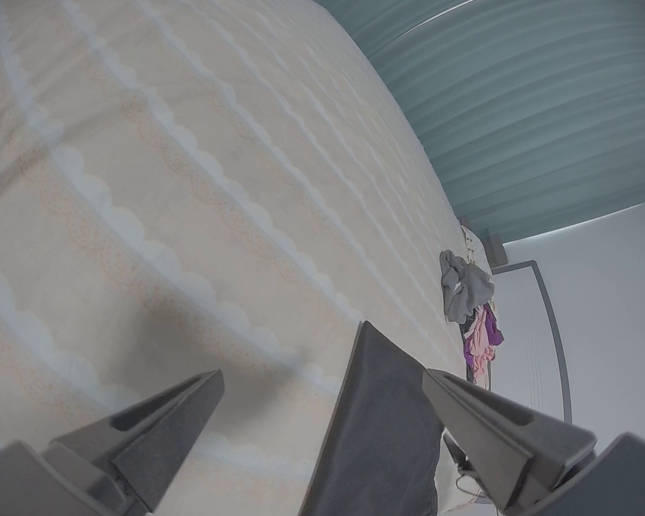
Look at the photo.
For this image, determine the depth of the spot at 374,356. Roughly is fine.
22 centimeters

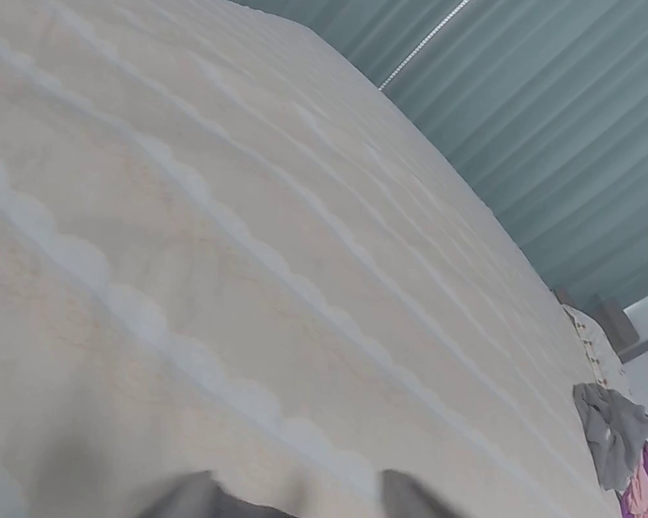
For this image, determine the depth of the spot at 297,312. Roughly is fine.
17 centimeters

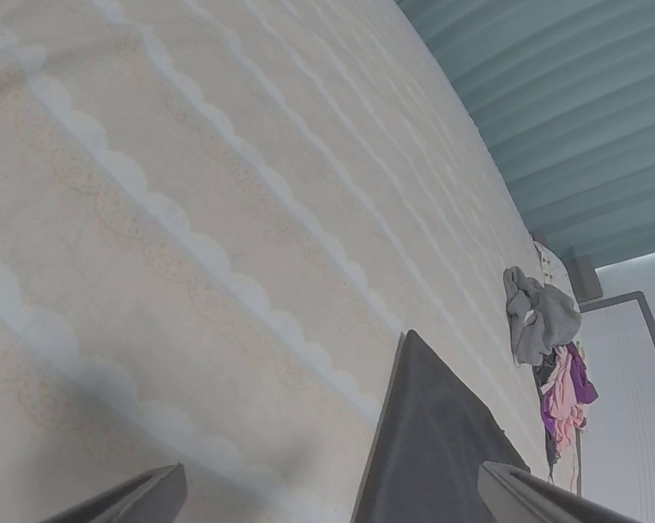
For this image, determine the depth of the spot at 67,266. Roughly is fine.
11 centimeters

